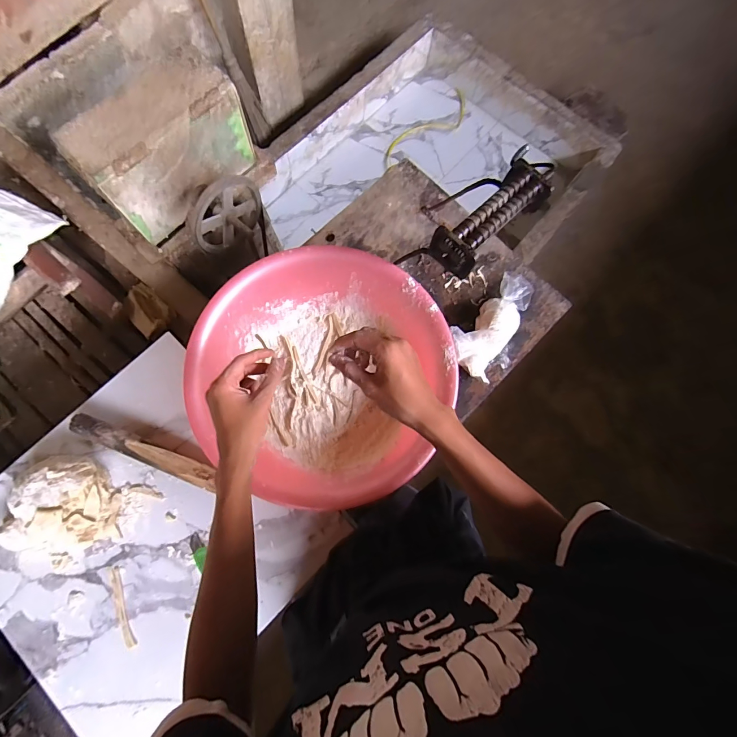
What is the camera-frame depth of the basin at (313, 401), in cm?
62.6
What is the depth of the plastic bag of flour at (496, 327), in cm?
69.6
